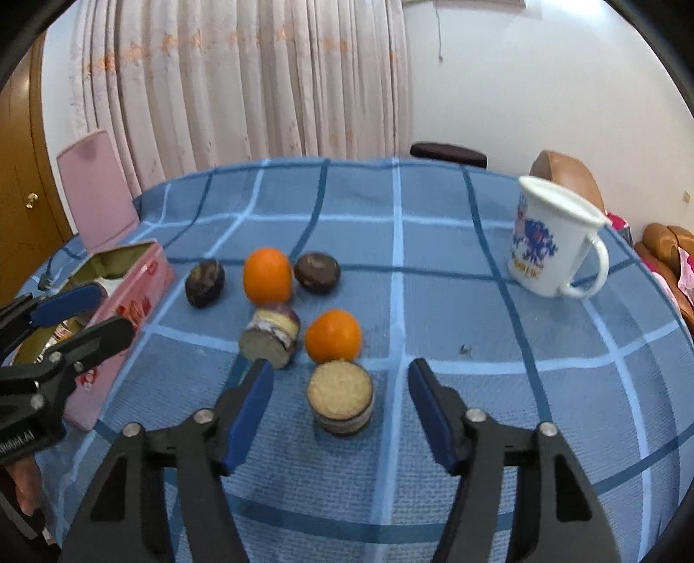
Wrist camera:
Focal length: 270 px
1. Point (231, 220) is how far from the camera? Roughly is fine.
approximately 0.34 m
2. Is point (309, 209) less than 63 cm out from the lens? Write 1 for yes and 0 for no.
1
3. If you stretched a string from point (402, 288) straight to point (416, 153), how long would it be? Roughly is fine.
approximately 1.93 m
